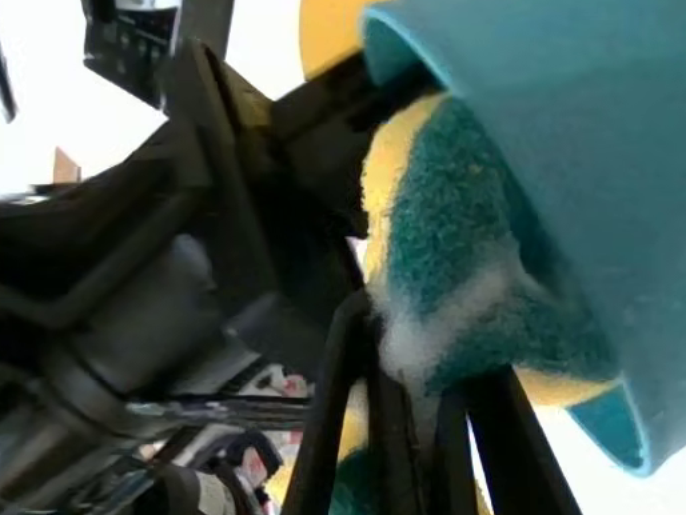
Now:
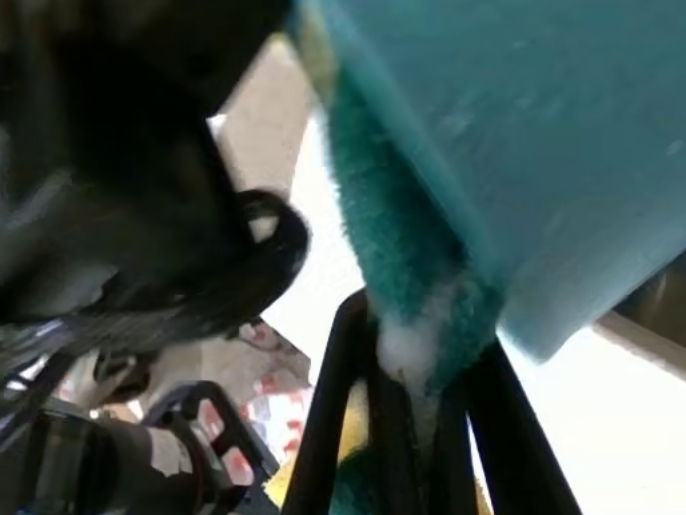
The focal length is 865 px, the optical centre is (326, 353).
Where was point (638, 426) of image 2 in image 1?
[676, 501]
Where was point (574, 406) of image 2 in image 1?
[615, 478]
